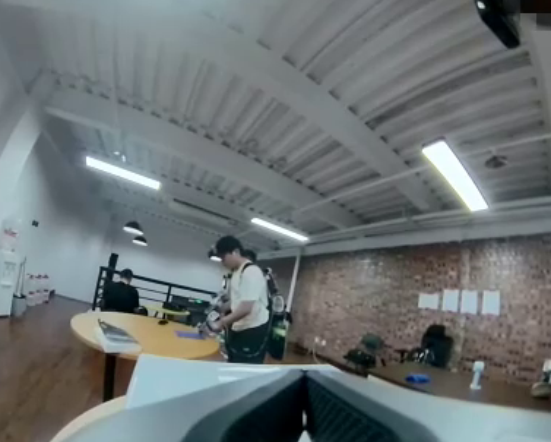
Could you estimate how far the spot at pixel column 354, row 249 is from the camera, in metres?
4.06 metres
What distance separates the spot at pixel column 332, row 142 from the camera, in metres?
2.42 metres
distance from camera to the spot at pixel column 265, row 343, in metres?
1.52 metres
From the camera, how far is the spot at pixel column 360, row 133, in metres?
1.95 metres
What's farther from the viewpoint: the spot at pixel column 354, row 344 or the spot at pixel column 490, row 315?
The spot at pixel column 354, row 344
